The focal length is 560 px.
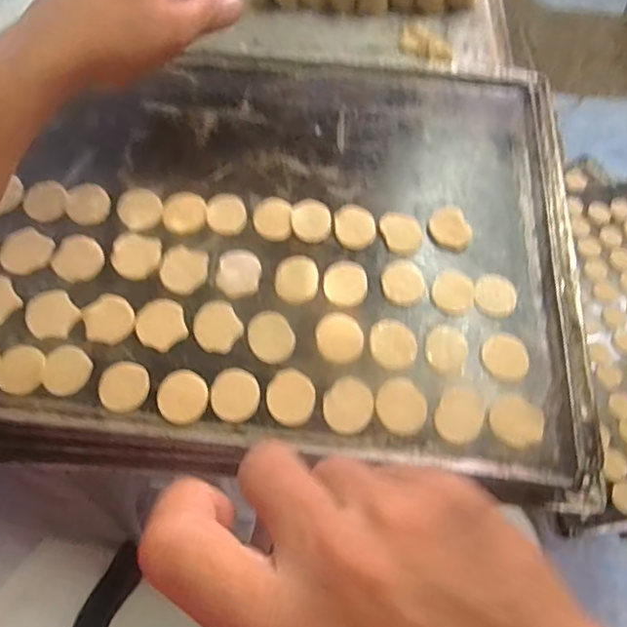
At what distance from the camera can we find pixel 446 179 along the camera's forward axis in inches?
16.55

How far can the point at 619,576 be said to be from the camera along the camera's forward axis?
1160mm

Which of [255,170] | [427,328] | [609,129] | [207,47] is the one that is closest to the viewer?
[427,328]

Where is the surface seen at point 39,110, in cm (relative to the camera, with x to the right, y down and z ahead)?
(-13.8, -10.2, 26.7)

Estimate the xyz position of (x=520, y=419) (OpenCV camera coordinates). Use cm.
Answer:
(12.3, 6.3, 34.8)

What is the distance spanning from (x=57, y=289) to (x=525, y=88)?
15.80 inches

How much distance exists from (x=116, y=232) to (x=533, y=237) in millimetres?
295

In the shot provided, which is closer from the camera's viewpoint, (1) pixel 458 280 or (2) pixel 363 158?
(1) pixel 458 280

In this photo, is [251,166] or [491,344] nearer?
[491,344]

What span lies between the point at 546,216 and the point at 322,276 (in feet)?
0.57

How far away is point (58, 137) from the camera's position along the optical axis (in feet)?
1.36

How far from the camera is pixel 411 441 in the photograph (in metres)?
0.34

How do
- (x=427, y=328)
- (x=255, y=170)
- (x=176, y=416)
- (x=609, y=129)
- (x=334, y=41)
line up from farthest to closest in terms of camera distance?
(x=609, y=129), (x=334, y=41), (x=255, y=170), (x=427, y=328), (x=176, y=416)

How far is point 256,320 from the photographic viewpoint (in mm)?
361

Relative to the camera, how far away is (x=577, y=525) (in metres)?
0.65

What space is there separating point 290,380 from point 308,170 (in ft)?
0.54

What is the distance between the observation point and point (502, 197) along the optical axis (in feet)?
1.37

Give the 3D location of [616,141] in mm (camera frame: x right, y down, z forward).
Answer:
(890, -514, 1678)

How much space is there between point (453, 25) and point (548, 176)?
0.816ft

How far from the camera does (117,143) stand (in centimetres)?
41.7

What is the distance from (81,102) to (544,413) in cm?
40.8

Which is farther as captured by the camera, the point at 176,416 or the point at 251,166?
the point at 251,166

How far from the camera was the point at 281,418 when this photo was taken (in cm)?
34.0
